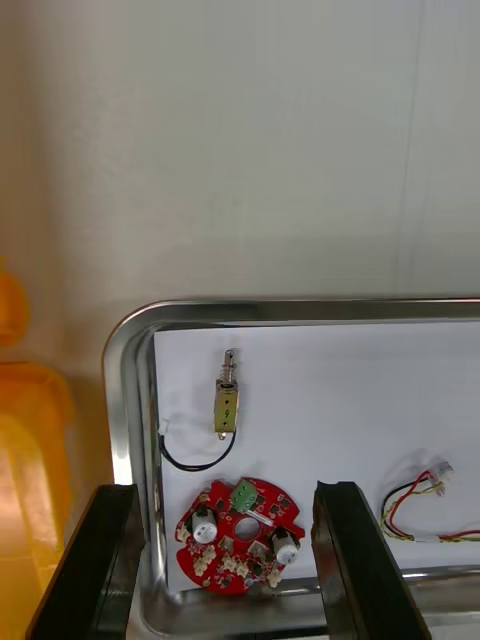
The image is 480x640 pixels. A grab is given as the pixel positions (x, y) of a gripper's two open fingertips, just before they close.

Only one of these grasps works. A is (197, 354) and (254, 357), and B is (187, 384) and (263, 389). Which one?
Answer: B

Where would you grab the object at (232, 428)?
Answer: [[196, 388], [252, 388]]

